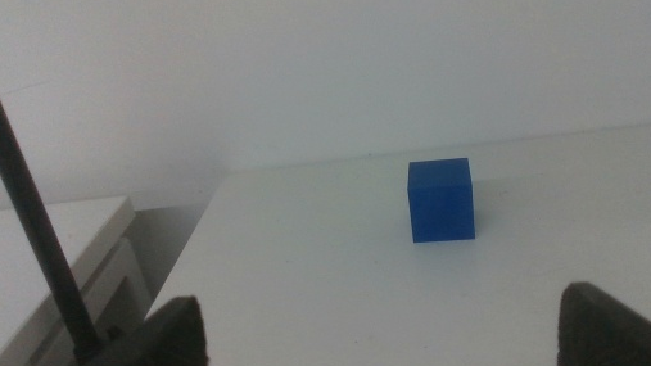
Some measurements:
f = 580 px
A grasp on the blue cube at (x=442, y=199) requires a jaw opening of about 5 cm.
The camera's distance to the blue cube at (x=442, y=199) comes out to 45 cm.
